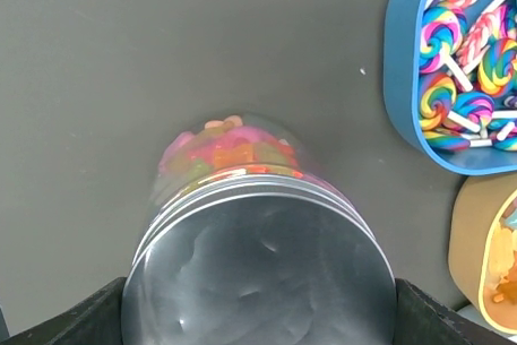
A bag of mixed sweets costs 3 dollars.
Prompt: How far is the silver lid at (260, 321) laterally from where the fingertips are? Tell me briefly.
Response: 0.001 metres left, more or less.

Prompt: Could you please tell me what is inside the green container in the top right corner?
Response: The container in the top right corner is actually blue, and it holds colourful lollipop-shaped items.

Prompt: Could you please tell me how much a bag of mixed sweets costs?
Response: A bag of mixed sweets costs 3 dollars.

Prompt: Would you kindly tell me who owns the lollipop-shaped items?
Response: I'm sorry, but the photo can't tell me who owns them.

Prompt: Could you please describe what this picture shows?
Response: A clear container with a silver top and colourful contents is seen from above on a grey surface, with dark gripper parts at the bottom edge and parts of a blue container and a yellow-orange container on the right.

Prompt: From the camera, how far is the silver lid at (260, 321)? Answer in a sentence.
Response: It's 0.126 metres away.

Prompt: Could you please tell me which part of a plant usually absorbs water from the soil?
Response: The roots.

